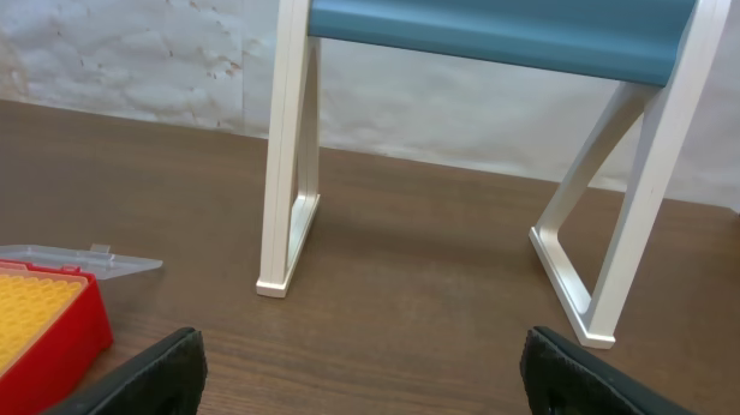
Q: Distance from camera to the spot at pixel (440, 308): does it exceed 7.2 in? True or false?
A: true
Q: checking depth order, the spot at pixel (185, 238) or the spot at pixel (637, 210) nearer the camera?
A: the spot at pixel (637, 210)
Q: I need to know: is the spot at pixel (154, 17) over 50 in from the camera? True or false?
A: false
